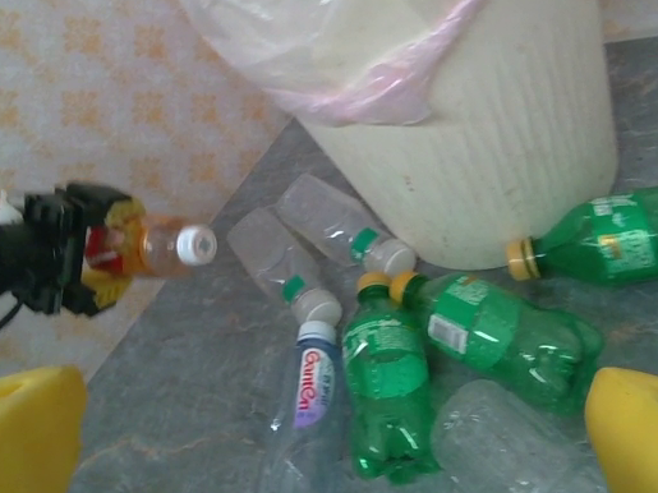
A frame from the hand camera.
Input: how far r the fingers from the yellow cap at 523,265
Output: Approximately 0.304 m
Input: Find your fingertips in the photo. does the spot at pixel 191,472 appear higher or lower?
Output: Lower
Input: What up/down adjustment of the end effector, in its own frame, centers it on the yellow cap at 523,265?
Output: Down by 0.127 m
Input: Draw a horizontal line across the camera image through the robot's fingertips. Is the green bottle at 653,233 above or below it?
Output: Above
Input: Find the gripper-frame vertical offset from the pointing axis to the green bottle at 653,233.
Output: Down by 0.081 m
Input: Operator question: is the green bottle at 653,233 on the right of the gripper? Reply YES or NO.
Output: YES
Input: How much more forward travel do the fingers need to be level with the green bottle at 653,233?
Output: Approximately 0.205 m
